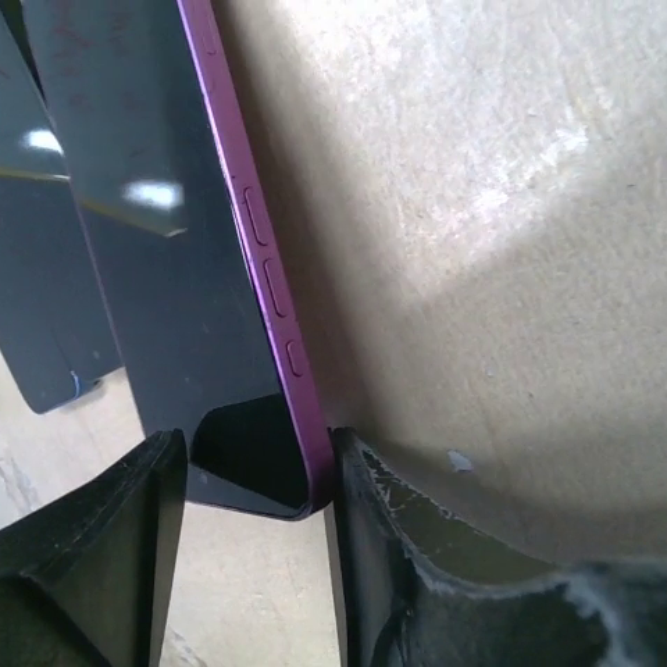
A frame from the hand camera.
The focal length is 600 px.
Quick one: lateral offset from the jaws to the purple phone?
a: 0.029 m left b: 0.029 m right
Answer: a
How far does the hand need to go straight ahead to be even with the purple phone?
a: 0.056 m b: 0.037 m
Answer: a
